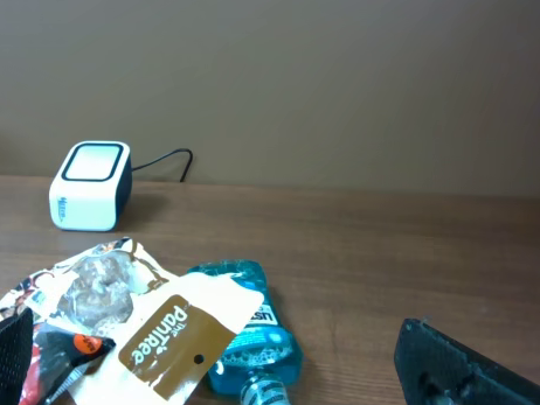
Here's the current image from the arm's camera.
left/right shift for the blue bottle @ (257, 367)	3.0 centimeters to the right
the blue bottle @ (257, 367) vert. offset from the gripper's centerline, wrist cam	15.1 centimeters down
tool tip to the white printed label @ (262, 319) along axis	16.4 centimeters
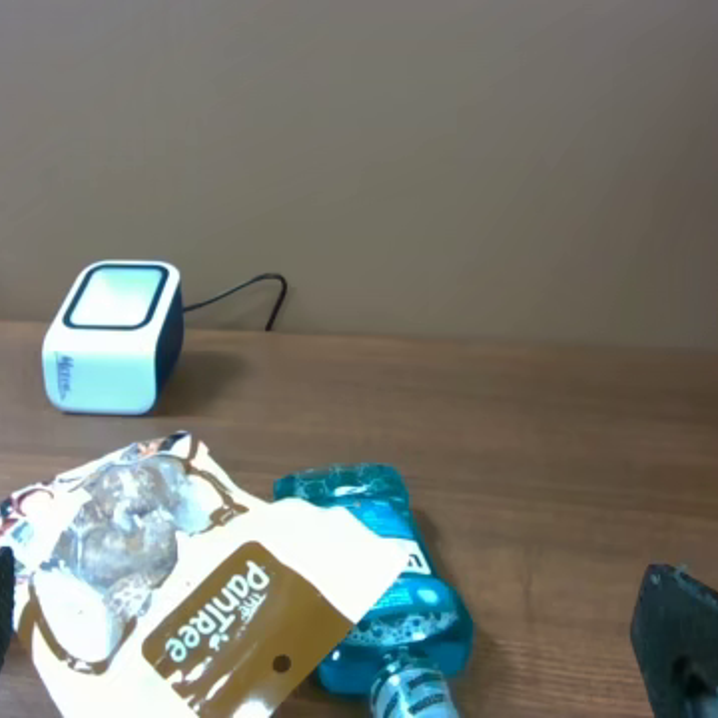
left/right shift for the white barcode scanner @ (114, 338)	15.9 centimeters to the left
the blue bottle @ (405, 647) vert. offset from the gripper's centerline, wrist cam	15.2 centimeters down
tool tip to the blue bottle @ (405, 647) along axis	12.4 centimeters
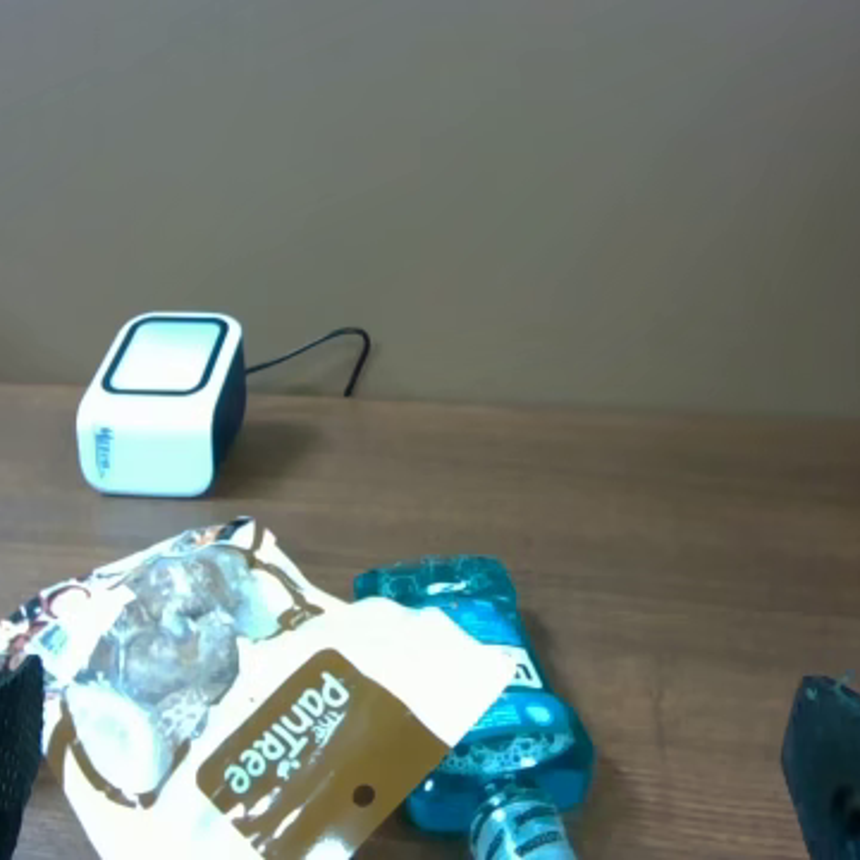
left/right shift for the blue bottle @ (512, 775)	3.4 centimeters to the right
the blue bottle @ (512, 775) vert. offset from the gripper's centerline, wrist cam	15.2 centimeters down
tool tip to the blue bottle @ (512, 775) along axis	12.4 centimeters
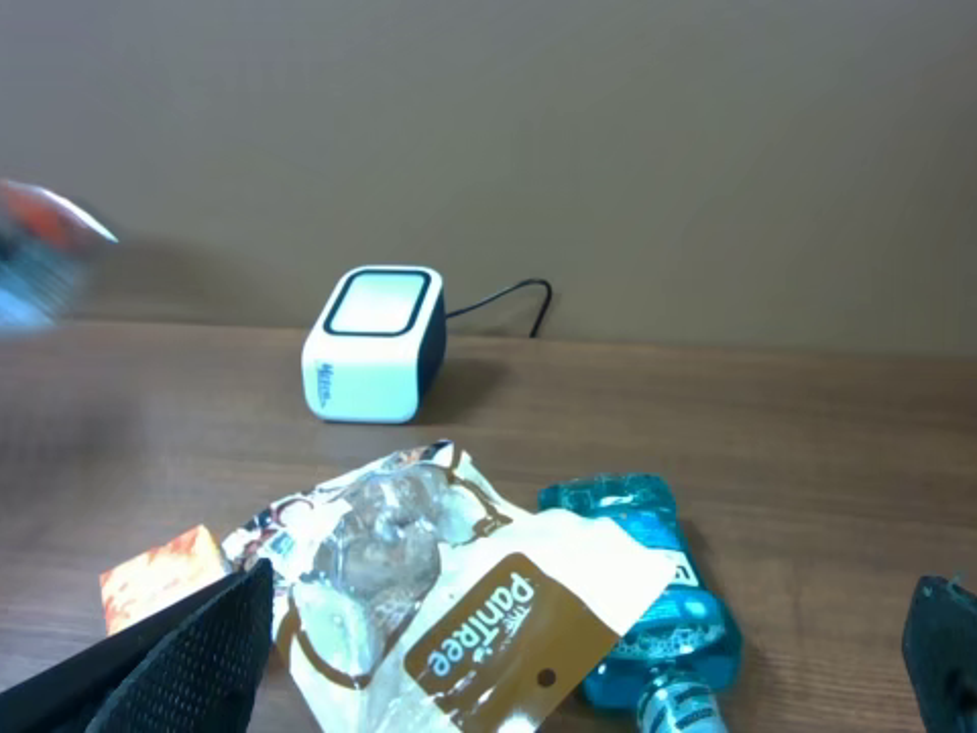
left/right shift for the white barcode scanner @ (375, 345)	15.9 centimeters to the left
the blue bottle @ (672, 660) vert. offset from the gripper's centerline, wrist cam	15.2 centimeters down
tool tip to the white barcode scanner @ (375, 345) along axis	37.3 centimeters
